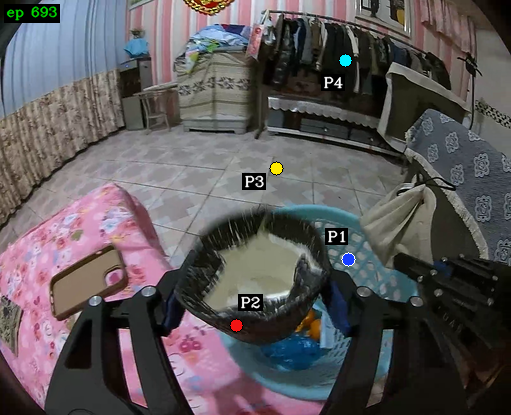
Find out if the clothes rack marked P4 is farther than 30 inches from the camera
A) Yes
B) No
A)
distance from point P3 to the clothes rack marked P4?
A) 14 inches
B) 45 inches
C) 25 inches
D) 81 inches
B)
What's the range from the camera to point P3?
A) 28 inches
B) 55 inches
B)
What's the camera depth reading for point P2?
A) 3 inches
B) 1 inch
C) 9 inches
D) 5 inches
A)
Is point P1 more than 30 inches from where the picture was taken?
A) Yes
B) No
B)
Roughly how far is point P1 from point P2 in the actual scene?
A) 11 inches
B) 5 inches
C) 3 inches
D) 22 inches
A)
